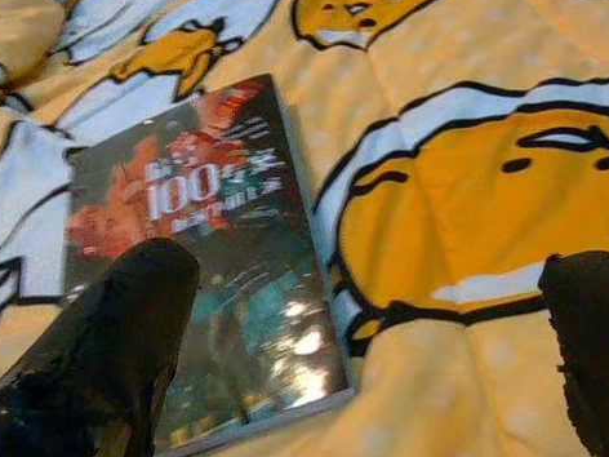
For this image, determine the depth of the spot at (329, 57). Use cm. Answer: 35 centimetres
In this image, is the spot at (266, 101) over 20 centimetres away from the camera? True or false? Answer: True
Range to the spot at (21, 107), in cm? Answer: 46 centimetres
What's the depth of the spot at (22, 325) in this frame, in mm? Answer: 281 millimetres
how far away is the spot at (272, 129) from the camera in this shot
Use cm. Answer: 29 centimetres
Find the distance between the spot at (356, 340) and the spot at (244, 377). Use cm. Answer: 5 centimetres
